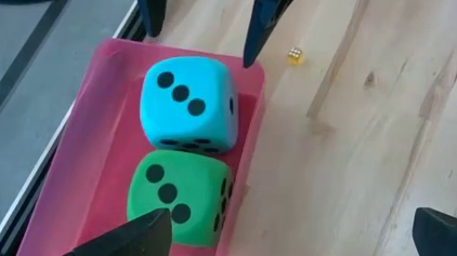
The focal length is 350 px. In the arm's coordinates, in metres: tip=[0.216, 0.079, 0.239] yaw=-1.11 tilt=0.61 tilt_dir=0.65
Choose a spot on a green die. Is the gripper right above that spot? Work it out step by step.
Green die: pixel (179, 196)
Going straight down, the gripper lands at: (308, 240)
Offset right in the image ~ -0.107 m
Offset up in the image ~ 0.036 m
Image right, in the arm's axes = (cos(yaw), sin(yaw)) = (cos(-1.11), sin(-1.11)) = (0.445, -0.896)
Image up, in the arm's axes = (-sin(yaw), cos(yaw)) = (0.896, 0.445)
Move = offset right * image right + offset up * image up = -0.107 * (0.445, -0.896) + 0.036 * (0.896, 0.445) = (-0.015, 0.112) m
Goal = tip + move = (0.216, 0.079) + (-0.015, 0.112) = (0.201, 0.191) m
Distance to move = sqrt((-0.015)**2 + 0.112**2) = 0.113 m
Lined up (within 0.02 m)? 0.113 >= 0.02, so no
